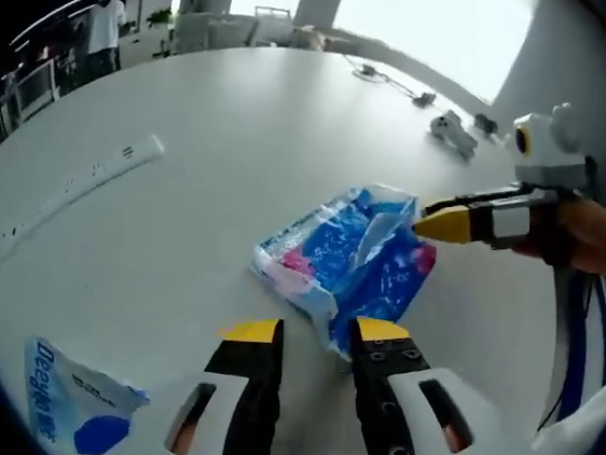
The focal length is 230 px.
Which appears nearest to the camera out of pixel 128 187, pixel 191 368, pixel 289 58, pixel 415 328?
pixel 191 368

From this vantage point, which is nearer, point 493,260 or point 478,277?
point 478,277

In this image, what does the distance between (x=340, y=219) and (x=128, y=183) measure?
8.15 inches

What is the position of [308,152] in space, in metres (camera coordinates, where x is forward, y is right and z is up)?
(0.260, 0.007, 0.088)

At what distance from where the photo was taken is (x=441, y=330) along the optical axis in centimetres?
15.4

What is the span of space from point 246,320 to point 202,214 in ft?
0.307

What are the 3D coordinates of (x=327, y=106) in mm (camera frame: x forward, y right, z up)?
(370, 43, 218)

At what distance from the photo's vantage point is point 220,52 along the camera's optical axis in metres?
0.558

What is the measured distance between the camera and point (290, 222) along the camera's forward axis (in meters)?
0.190

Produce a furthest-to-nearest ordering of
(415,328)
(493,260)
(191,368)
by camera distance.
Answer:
1. (493,260)
2. (415,328)
3. (191,368)

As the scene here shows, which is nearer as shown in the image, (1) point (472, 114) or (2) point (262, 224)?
(2) point (262, 224)

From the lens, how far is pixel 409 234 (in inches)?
7.23

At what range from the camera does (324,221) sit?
18.8 centimetres

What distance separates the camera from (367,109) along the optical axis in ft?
1.361

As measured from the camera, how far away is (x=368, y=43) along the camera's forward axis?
1.577m

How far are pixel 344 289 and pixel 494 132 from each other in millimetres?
1273

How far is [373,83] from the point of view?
0.613 metres

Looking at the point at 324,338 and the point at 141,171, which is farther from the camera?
the point at 141,171

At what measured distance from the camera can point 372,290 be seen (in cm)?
15.1

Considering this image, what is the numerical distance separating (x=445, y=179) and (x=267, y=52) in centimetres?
72.1

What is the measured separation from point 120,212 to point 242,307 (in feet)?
0.454

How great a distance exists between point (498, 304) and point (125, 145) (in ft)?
1.591

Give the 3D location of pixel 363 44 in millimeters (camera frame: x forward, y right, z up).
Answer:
(1611, 566, 1739)
